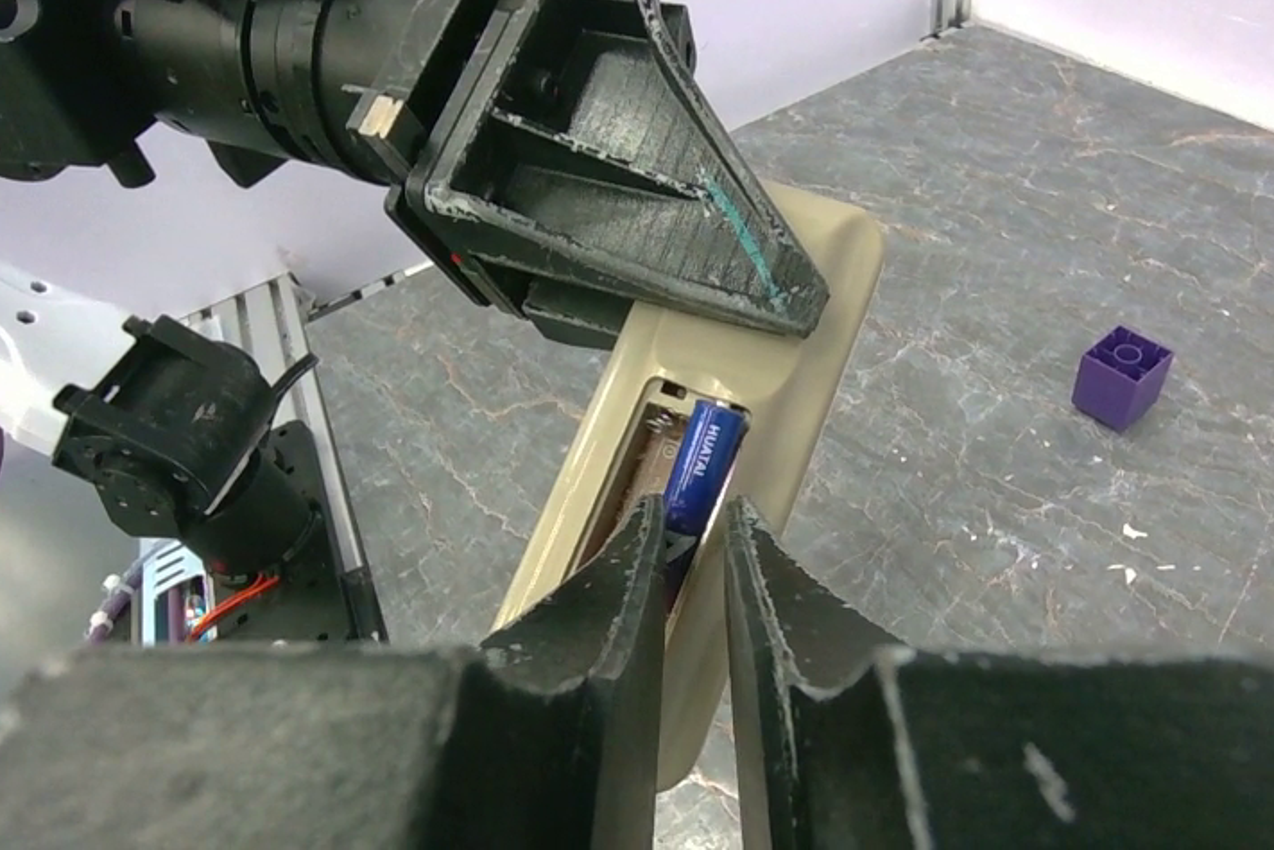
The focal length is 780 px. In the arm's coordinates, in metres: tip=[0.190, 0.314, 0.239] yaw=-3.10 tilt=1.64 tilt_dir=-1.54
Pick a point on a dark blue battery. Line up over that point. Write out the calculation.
Dark blue battery: pixel (705, 459)
Where the gripper would land: (695, 509)
Error right in the image ≈ 0.002 m
Error up in the image ≈ 0.009 m
Image right, in the arm's axes = (cos(yaw), sin(yaw)) = (cos(-3.10), sin(-3.10)) = (-0.999, -0.042)
Image up, in the arm's axes = (-sin(yaw), cos(yaw)) = (0.042, -0.999)
Move = error right * image right + error up * image up = 0.002 * (-0.999, -0.042) + 0.009 * (0.042, -0.999) = (-0.002, -0.009) m
Target = tip + move = (0.190, 0.314) + (-0.002, -0.009) = (0.188, 0.305) m
Length of the move = sqrt((-0.002)^2 + (-0.009)^2) = 0.009 m
Lined up already (within 0.02 m)? 0.009 < 0.02, so yes
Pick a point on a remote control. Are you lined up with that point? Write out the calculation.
Remote control: pixel (834, 312)
Where the gripper would land: (695, 509)
Error right in the image ≈ 0.032 m
Error up in the image ≈ 0.039 m
Image right, in the arm's axes = (cos(yaw), sin(yaw)) = (cos(-3.10), sin(-3.10)) = (-0.999, -0.042)
Image up, in the arm's axes = (-sin(yaw), cos(yaw)) = (0.042, -0.999)
Move = error right * image right + error up * image up = 0.032 * (-0.999, -0.042) + 0.039 * (0.042, -0.999) = (-0.030, -0.040) m
Target = tip + move = (0.190, 0.314) + (-0.030, -0.040) = (0.160, 0.274) m
Length of the move = sqrt((-0.030)^2 + (-0.040)^2) = 0.050 m
Lined up (within 0.02 m)? 0.050 >= 0.02, so no
